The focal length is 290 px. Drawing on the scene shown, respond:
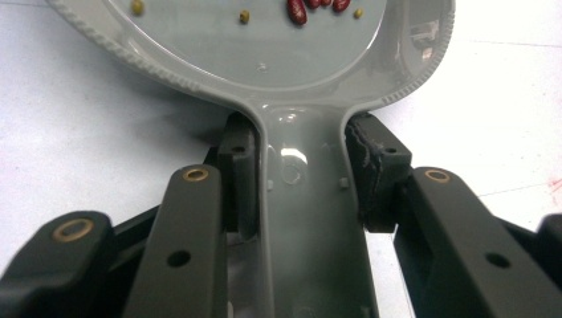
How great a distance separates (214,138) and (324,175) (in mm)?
48

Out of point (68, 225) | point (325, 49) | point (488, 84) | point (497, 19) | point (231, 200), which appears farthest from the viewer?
point (497, 19)

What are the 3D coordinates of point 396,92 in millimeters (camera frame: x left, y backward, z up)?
(-38, -94, 22)

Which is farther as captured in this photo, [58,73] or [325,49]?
[325,49]

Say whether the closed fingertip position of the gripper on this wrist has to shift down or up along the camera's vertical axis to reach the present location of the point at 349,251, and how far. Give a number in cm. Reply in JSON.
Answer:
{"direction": "down", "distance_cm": 2.8}

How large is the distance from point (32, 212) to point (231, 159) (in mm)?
66

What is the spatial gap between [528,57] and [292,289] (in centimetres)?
22.2

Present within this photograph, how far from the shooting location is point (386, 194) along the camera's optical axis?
0.237ft

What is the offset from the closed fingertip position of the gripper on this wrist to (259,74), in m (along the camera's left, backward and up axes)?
(0.013, -0.005, 0.028)

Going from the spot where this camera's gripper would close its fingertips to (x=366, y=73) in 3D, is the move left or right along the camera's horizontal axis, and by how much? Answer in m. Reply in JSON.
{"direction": "right", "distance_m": 0.030}

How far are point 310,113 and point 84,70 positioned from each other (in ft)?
0.268

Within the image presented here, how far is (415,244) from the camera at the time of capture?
0.066 metres

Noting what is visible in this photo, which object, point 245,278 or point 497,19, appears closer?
point 245,278

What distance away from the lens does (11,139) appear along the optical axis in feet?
0.289

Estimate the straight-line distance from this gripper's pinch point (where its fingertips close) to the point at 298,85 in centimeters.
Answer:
2.7

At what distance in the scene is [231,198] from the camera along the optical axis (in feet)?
0.238

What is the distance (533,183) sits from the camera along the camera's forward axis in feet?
0.513

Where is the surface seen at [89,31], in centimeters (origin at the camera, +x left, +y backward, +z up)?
(4.5, -6.7, 3.0)

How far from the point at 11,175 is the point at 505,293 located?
0.123 meters

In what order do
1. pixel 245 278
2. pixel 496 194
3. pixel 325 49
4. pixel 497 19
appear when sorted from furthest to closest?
1. pixel 497 19
2. pixel 496 194
3. pixel 325 49
4. pixel 245 278

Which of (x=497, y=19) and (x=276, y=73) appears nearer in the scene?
(x=276, y=73)

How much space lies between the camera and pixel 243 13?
0.113m

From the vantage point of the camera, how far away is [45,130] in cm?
9.2

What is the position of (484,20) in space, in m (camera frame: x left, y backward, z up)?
(-0.132, -0.185, 0.090)

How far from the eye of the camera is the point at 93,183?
92mm

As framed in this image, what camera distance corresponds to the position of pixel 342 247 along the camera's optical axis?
0.243 feet
